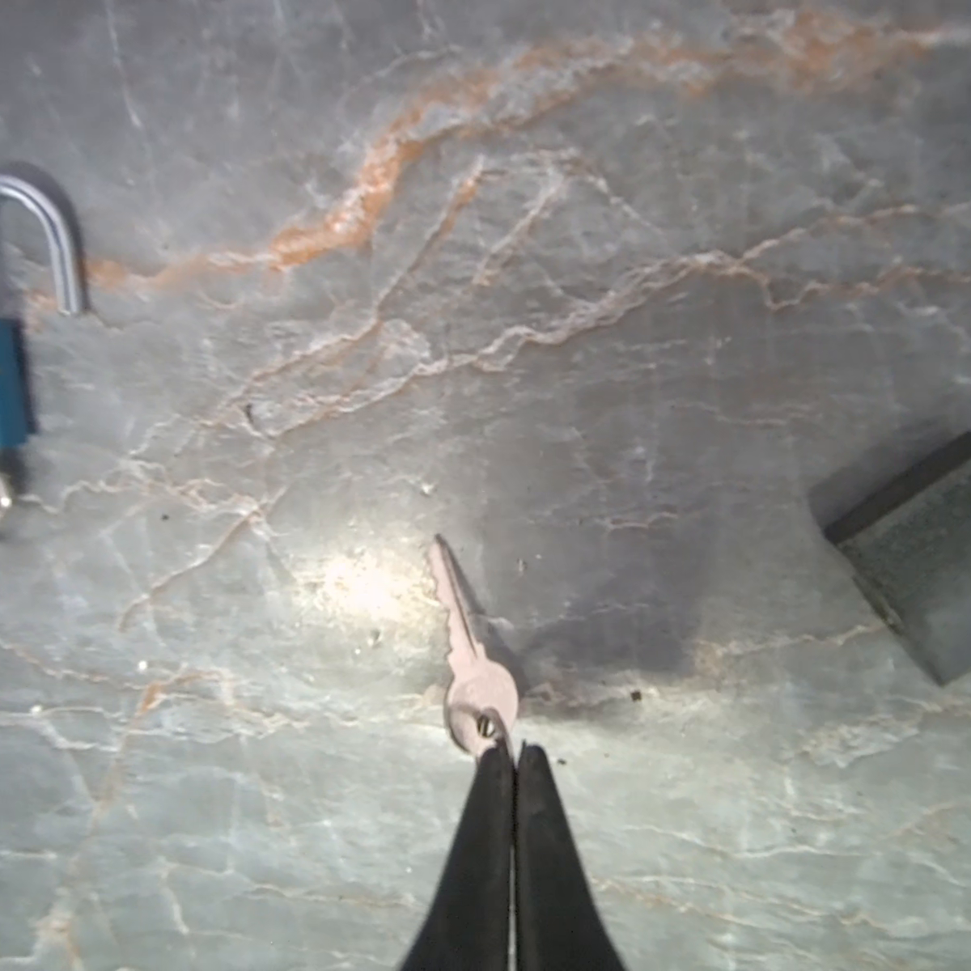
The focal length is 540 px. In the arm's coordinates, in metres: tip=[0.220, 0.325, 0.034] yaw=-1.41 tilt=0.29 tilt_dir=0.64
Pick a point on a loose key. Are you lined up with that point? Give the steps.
Loose key: at (473, 648)
Spot straight below the gripper: (516, 702)
Error right in the picture ≈ -0.009 m
Error up in the picture ≈ 0.011 m
Picture right, in the arm's axes = (cos(yaw), sin(yaw)) = (cos(-1.41), sin(-1.41)) = (0.160, -0.987)
Picture up, in the arm's axes = (-sin(yaw), cos(yaw)) = (0.987, 0.160)
Move = error right × picture right + error up × picture up = -0.009 × (0.160, -0.987) + 0.011 × (0.987, 0.160) = (0.009, 0.011) m
New position = tip + move = (0.220, 0.325) + (0.009, 0.011) = (0.229, 0.336) m
Length of the move = √(0.009² + 0.011²) = 0.014 m
Lined up (within 0.02 m)? 0.014 < 0.02, so yes
